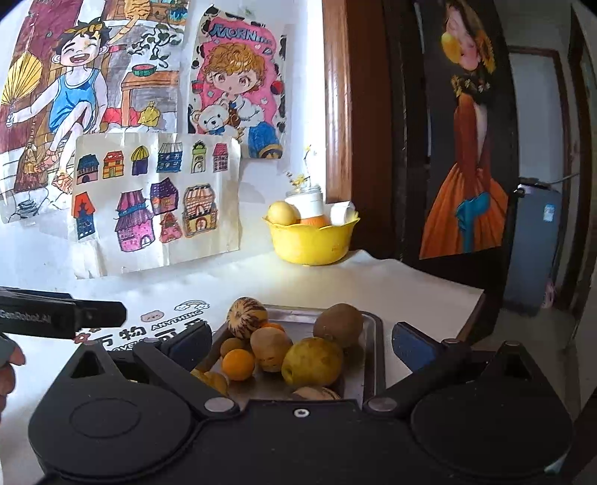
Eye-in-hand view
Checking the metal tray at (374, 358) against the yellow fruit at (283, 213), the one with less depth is the metal tray.
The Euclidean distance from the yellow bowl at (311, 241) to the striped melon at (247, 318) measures 25.8 cm.
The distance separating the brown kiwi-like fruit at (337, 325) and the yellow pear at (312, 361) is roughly 7.5 cm.
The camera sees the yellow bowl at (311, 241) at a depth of 54.1 cm.
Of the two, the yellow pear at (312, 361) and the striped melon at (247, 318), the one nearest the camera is the yellow pear.
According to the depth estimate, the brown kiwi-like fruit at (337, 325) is 29.6 cm from the camera.
